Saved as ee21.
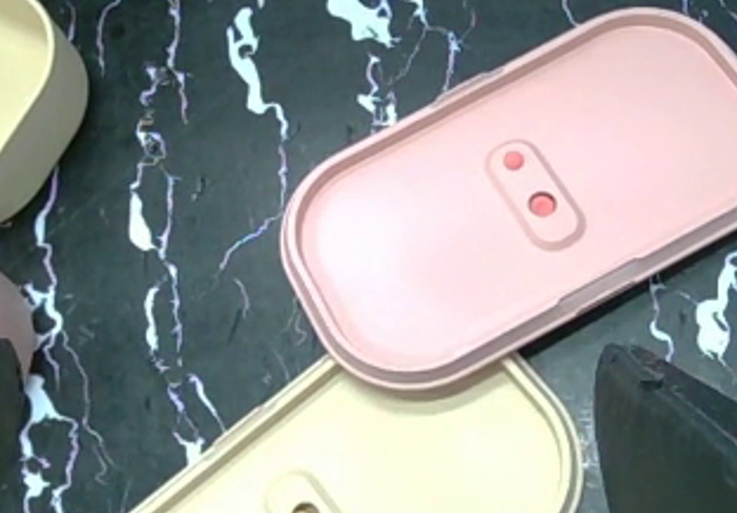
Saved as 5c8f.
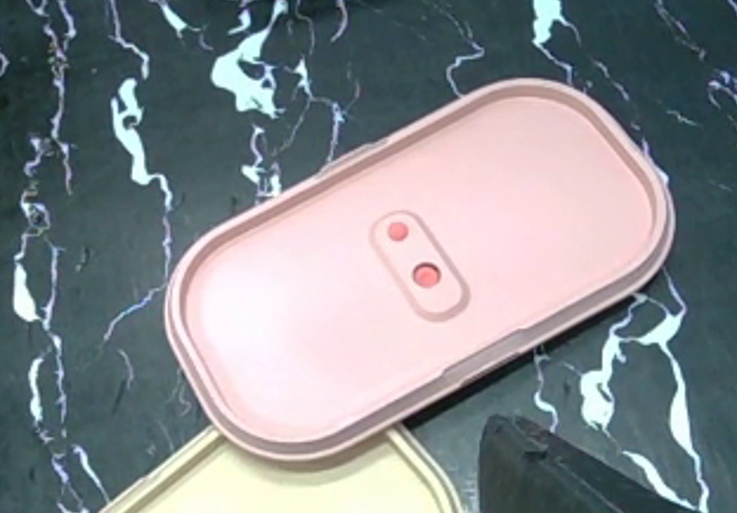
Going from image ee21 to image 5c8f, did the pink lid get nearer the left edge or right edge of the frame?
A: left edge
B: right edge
A
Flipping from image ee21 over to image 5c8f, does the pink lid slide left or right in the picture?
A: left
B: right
A
